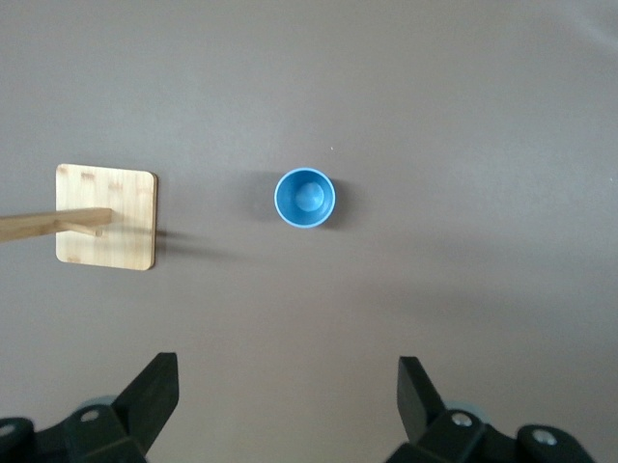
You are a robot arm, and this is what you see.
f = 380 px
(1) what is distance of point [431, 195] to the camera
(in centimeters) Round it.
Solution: Close to 59cm.
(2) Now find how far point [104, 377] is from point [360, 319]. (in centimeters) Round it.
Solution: I'd say 46cm.
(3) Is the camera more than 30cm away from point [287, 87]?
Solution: Yes
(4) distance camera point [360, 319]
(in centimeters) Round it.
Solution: Somewhere near 62cm.
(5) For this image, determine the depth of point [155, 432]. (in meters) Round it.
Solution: It's 0.13m away.
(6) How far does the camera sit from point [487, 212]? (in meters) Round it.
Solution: Around 0.59m.
